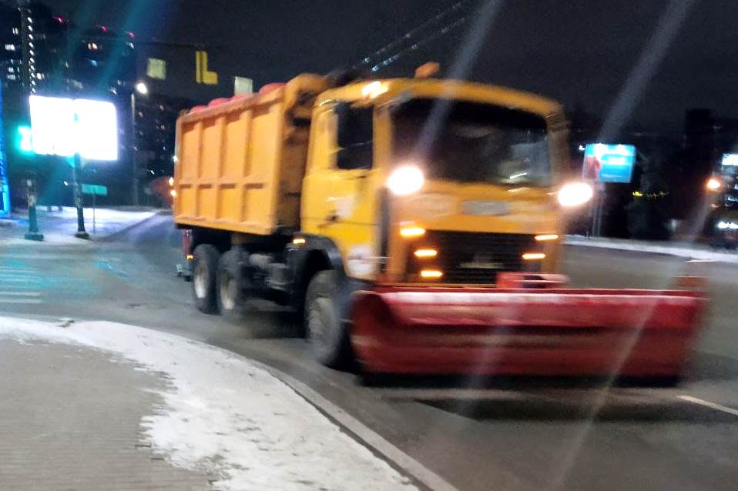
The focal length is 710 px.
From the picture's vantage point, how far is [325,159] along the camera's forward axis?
8.57 m

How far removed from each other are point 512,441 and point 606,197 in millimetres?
63946

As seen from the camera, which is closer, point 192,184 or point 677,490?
point 677,490

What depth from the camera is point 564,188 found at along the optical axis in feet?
26.8

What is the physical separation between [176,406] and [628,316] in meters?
4.36

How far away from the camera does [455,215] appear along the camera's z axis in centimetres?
754

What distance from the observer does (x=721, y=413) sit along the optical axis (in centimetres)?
663

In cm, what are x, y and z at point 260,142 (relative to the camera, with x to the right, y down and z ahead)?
(-148, -141, 975)

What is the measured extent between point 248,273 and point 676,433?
659cm

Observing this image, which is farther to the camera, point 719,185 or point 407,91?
point 719,185

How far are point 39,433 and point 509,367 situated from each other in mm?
4194

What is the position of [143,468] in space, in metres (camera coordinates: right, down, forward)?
(-1.41, 1.40, 4.46)

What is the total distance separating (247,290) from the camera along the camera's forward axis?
10.9m

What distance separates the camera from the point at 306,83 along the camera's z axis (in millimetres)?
9039

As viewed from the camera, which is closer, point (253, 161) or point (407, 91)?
point (407, 91)

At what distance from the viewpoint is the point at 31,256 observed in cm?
2019

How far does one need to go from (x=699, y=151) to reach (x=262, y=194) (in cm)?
6725

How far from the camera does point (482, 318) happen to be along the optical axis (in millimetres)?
6723

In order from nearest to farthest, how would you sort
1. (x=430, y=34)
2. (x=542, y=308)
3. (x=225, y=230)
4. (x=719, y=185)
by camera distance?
1. (x=542, y=308)
2. (x=225, y=230)
3. (x=430, y=34)
4. (x=719, y=185)

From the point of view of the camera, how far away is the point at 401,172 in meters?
7.31

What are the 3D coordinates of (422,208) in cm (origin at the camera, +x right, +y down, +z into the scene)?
(56, -38, 738)

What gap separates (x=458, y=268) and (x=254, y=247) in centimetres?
401

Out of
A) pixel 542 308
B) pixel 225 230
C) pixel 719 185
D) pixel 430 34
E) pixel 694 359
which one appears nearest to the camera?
pixel 542 308
